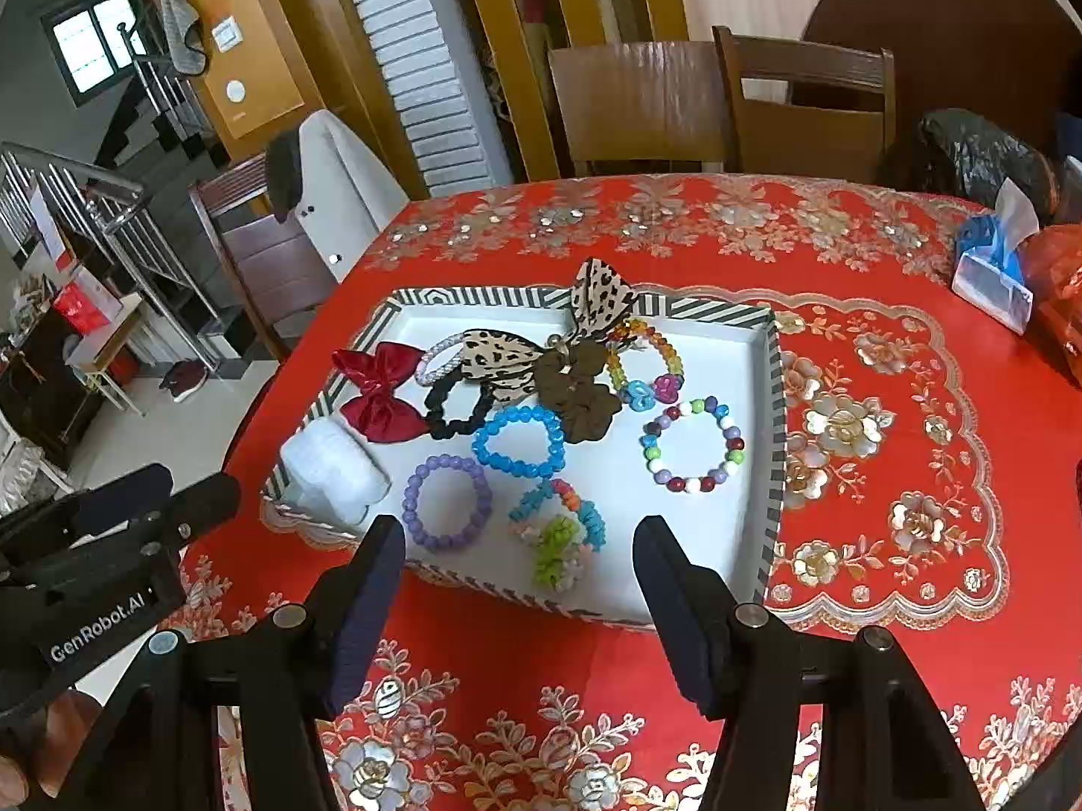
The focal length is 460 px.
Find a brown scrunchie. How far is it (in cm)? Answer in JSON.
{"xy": [583, 405], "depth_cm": 29.7}
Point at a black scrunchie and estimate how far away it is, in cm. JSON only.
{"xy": [443, 429], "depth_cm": 32.8}
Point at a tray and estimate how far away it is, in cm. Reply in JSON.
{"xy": [728, 345], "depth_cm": 31.5}
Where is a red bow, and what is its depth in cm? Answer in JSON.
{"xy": [377, 412], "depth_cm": 33.4}
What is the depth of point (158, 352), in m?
2.111
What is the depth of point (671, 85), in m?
0.697
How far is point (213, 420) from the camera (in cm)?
170.9
